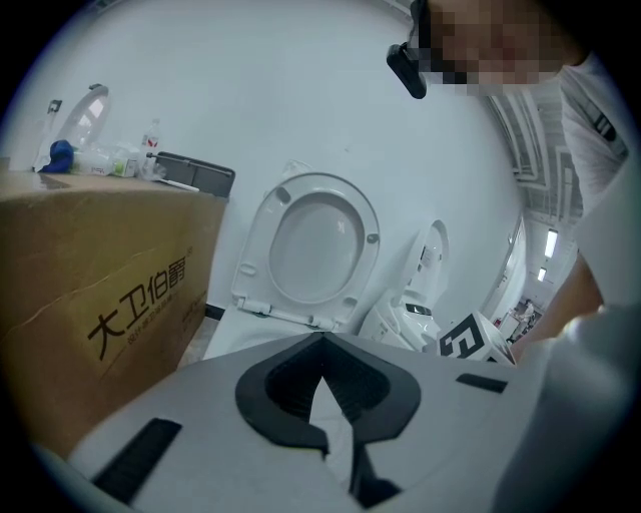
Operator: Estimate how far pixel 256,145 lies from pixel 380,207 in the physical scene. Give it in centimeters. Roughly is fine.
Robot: 64 centimeters
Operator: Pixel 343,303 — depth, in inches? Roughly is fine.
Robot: The camera is 17 inches from pixel 343,303.
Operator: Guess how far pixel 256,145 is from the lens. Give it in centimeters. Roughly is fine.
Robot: 52 centimeters.
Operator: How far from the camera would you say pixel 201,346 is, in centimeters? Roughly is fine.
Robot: Maybe 53 centimeters.
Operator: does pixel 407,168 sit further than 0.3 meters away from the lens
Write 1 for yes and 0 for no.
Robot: 1
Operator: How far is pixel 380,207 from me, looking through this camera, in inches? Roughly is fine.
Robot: Its depth is about 28 inches.
